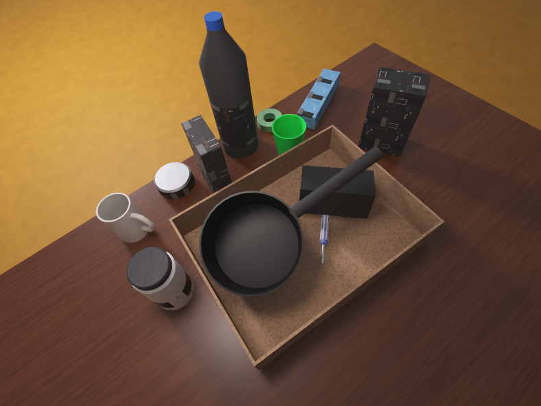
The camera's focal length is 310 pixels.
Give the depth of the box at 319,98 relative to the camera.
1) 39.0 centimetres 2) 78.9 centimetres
2)
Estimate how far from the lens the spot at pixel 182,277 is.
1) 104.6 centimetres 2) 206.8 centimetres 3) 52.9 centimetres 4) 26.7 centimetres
3)
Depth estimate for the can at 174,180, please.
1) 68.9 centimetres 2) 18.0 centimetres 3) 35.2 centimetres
1)
